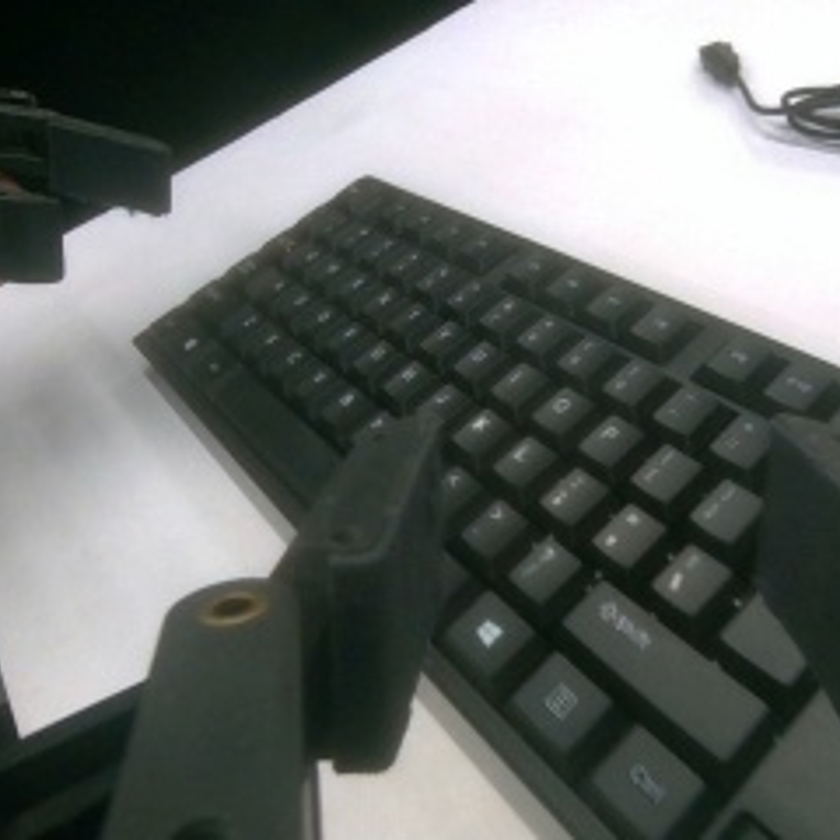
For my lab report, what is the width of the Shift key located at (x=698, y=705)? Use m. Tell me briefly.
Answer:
Just about 0.014 metres.
